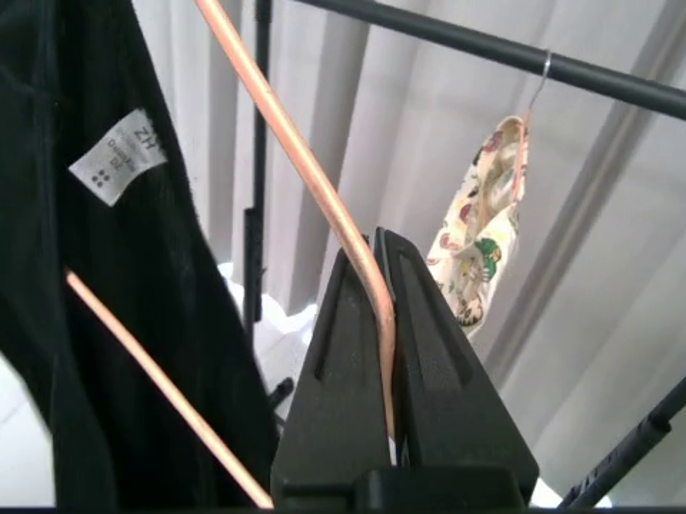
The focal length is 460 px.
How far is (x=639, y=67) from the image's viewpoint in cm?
79.4

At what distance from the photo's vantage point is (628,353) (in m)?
0.999

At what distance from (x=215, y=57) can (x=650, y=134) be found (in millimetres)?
1065

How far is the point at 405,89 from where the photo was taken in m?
1.050

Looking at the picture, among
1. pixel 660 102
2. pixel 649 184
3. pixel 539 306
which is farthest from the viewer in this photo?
pixel 539 306

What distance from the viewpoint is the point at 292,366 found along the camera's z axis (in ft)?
4.889

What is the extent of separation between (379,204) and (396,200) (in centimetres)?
5.7

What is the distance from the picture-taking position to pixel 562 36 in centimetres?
83.2

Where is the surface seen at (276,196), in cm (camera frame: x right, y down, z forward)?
(-20.5, -18.5, 140.3)

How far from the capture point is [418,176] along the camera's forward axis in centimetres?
113.0

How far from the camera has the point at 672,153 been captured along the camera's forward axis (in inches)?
31.97

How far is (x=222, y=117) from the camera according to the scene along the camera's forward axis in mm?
1378

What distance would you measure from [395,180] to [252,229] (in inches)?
17.98

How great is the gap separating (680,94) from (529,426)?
996 millimetres

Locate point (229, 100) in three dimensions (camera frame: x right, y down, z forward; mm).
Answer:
(-336, -459, 1346)

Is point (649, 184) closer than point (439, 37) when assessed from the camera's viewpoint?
No

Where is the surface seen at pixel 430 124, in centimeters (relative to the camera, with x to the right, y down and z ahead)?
(19.6, -30.0, 105.2)

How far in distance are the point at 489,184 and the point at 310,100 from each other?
71.5cm

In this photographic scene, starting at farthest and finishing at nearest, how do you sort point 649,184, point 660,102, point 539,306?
point 539,306
point 649,184
point 660,102

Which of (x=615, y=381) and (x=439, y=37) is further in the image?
(x=615, y=381)

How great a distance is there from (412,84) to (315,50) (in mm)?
262

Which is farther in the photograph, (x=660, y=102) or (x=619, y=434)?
(x=619, y=434)

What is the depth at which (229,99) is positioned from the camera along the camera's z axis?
1343 millimetres
